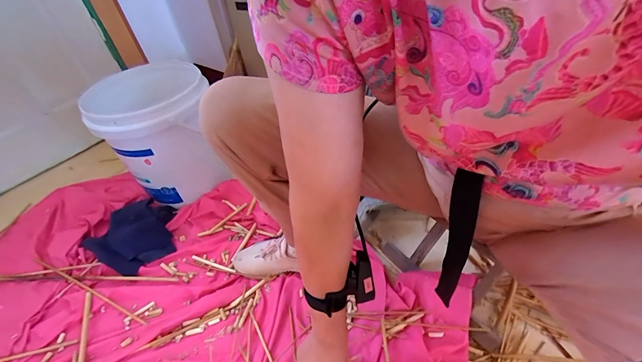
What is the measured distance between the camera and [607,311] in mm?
256

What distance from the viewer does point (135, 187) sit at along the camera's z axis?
917 millimetres

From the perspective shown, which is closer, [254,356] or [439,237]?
[254,356]

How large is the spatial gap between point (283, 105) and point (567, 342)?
2.183 feet

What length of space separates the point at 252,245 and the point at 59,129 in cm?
81.2

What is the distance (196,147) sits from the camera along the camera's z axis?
2.478 ft

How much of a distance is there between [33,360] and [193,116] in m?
0.58

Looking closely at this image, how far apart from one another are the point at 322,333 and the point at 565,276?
30.4cm

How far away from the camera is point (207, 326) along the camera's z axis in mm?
632

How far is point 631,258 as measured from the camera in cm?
26.5

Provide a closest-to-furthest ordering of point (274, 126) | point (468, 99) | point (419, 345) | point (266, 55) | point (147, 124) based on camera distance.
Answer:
point (468, 99), point (266, 55), point (274, 126), point (419, 345), point (147, 124)

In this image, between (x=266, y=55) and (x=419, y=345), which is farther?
(x=419, y=345)

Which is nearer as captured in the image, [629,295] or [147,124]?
[629,295]

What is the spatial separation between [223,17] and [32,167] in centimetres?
83.7

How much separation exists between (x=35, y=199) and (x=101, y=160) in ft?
0.69

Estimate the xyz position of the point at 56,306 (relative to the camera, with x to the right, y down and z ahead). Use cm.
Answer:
(-58.5, 27.8, 67.7)

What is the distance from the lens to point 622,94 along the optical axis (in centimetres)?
17.6

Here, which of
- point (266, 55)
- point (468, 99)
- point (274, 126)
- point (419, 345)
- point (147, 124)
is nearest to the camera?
point (468, 99)

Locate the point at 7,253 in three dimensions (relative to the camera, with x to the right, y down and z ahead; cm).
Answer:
(-81.0, 18.7, 79.1)

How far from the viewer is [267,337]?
0.61 metres

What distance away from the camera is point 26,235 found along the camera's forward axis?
2.610 ft

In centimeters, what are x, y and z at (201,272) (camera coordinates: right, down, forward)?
(-28.1, 21.5, 72.2)

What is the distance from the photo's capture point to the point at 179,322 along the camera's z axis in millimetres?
631
